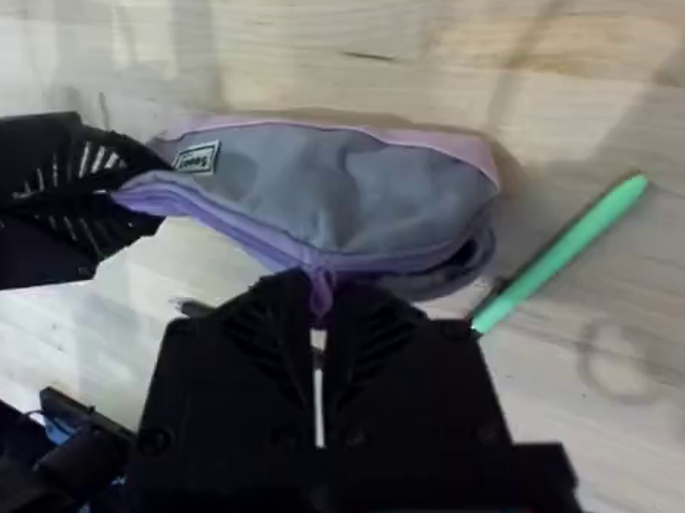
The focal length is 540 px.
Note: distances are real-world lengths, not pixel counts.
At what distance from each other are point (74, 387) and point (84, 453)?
0.079 meters

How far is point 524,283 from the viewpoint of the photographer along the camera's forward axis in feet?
0.925

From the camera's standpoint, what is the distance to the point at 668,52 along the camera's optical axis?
227mm

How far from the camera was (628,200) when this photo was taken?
0.247 metres

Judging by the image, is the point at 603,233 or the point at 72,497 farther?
the point at 72,497

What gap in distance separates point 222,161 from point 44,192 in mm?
92

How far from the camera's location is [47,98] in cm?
41.9

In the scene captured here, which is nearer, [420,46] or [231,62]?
[420,46]

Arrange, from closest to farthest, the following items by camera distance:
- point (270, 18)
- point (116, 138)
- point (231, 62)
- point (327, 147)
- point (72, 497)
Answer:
point (327, 147)
point (116, 138)
point (270, 18)
point (231, 62)
point (72, 497)

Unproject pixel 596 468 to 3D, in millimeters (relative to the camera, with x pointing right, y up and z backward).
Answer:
(142, -119, -309)

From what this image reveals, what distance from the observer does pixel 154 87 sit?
14.28 inches

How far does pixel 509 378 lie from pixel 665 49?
0.601 ft

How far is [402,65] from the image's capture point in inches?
10.98

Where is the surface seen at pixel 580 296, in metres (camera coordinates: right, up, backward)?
(0.120, -0.020, -0.279)

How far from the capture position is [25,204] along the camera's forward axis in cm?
26.5

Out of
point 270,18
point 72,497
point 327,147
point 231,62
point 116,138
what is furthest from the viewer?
point 72,497

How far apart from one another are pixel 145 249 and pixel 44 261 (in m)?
0.154

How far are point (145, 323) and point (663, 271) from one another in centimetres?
38.3

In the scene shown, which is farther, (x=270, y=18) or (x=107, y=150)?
(x=270, y=18)

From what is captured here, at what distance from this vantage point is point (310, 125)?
11.07 inches

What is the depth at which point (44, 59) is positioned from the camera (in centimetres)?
40.4

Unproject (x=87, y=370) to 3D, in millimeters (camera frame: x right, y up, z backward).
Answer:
(-259, -116, -534)

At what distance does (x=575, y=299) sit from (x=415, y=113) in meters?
0.127
